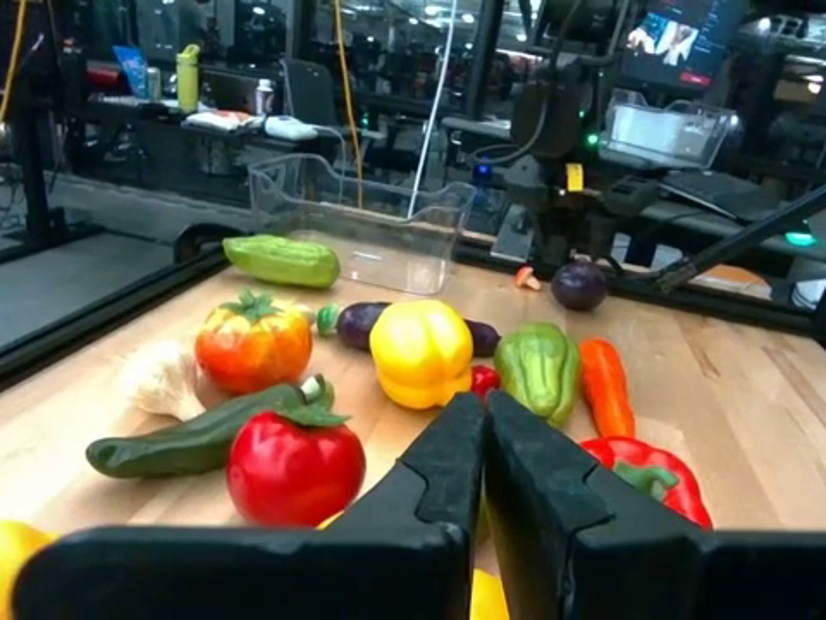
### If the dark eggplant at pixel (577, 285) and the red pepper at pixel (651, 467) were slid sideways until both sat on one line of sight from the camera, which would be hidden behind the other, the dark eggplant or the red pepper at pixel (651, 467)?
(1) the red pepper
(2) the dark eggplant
2

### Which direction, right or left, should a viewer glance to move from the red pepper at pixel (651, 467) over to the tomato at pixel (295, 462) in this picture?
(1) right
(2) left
2

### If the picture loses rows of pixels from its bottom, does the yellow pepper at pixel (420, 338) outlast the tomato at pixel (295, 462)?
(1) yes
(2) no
1

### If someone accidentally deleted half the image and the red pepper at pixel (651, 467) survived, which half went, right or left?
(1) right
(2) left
2

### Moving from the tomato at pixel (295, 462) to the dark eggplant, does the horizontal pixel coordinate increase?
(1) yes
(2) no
1

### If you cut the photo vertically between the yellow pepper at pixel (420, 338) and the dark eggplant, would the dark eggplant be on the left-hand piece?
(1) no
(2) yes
1

